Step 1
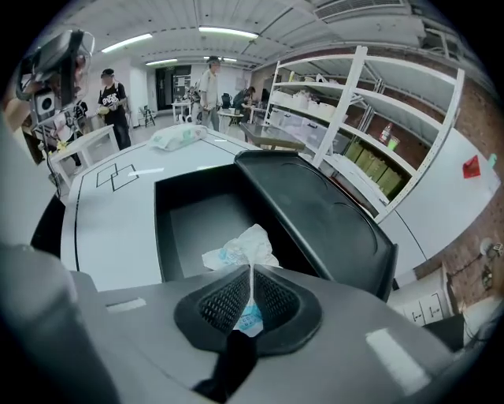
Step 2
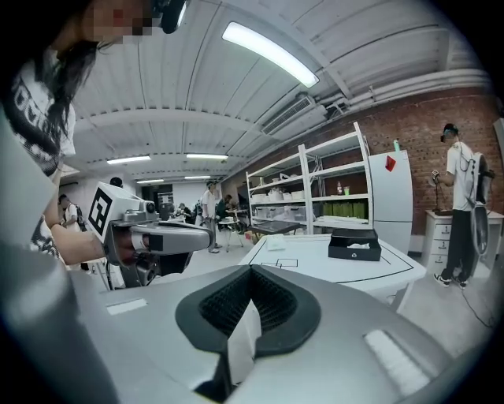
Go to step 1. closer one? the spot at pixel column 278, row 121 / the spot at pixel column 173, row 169 the spot at pixel column 173, row 169
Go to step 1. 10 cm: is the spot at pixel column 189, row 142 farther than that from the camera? yes
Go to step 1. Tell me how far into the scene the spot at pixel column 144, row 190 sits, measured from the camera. 20.3 cm
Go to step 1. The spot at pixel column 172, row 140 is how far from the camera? 28.7 cm
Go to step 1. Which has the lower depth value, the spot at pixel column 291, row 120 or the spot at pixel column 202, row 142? the spot at pixel column 202, row 142
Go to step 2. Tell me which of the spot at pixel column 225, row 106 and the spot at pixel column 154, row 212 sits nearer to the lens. the spot at pixel column 154, row 212
